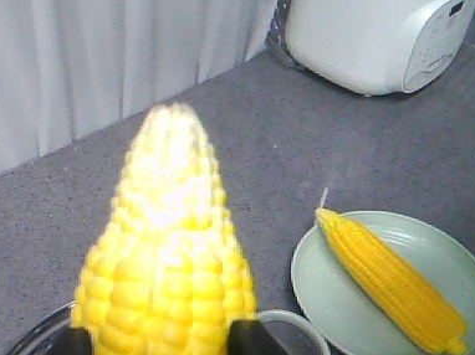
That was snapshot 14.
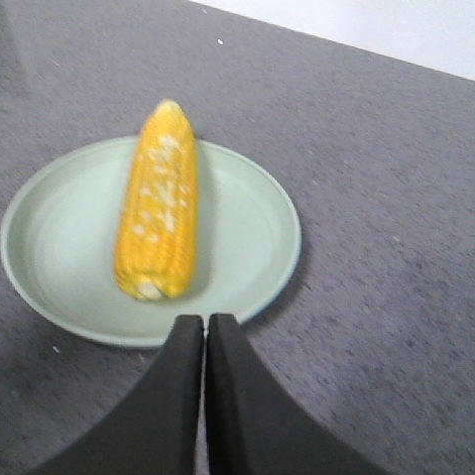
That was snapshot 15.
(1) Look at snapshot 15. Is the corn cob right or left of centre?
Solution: Left
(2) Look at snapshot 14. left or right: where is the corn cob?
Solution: Right
